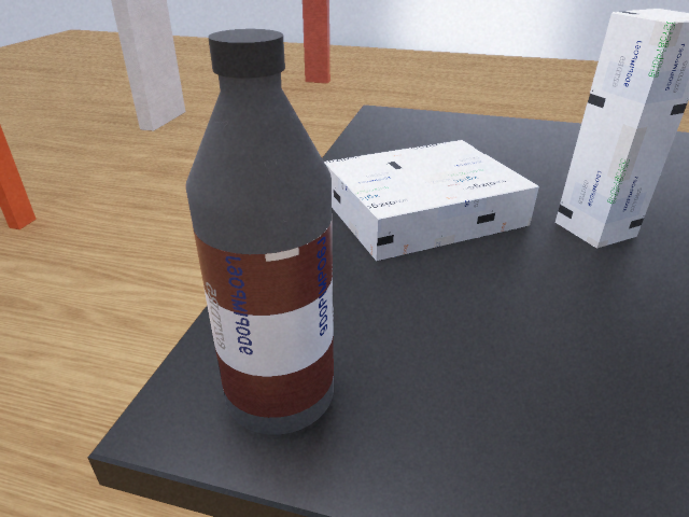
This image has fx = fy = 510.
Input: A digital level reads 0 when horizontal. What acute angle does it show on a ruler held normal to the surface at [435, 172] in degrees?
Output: Approximately 90 deg
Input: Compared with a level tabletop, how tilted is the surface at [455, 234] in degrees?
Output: Approximately 90 deg
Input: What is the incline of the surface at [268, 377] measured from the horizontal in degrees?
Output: Approximately 90 deg
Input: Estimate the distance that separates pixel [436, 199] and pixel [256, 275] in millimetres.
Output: Approximately 254 mm
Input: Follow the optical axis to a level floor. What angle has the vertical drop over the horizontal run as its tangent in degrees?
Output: Approximately 34 deg
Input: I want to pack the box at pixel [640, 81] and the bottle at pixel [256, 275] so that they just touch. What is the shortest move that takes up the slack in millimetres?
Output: Approximately 282 mm
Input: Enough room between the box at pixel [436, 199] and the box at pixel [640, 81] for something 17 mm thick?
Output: Yes
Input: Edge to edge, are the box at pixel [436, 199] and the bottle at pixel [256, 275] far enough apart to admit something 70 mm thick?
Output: Yes
